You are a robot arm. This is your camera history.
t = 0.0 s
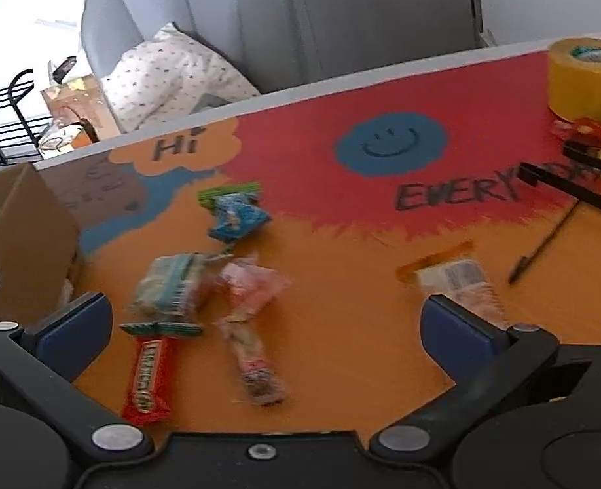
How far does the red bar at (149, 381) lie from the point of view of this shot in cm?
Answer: 26.7 centimeters
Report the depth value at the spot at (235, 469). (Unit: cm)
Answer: 5.6 centimeters
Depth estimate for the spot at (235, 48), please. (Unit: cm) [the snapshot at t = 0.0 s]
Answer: 97.7 centimeters
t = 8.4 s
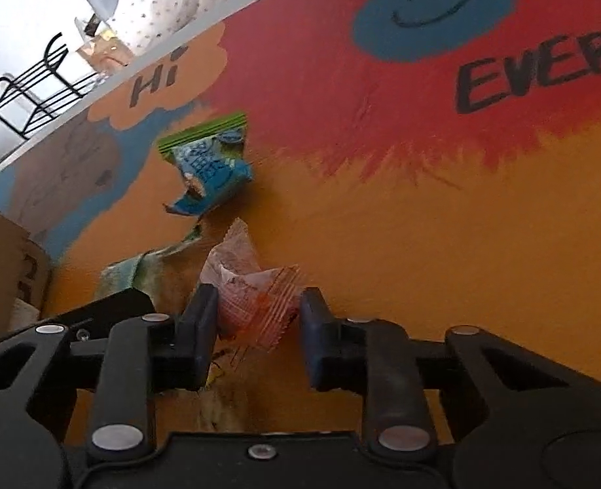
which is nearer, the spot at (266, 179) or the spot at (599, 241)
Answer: the spot at (599, 241)
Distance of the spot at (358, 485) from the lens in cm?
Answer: 5.3 centimeters
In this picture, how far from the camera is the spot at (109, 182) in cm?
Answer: 30.7 centimeters
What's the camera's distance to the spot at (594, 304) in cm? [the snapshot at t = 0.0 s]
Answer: 25.0 centimeters
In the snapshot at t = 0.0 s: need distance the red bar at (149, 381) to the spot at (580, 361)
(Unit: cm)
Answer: 24.0 centimeters
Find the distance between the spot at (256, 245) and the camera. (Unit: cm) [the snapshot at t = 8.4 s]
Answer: 20.9 centimeters
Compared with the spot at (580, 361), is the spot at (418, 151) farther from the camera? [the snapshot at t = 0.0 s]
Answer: yes
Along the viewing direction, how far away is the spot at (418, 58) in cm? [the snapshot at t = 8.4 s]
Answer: 21.1 centimeters
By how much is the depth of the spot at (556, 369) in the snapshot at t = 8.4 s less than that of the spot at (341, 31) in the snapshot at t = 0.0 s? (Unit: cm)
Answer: 179.2 centimeters
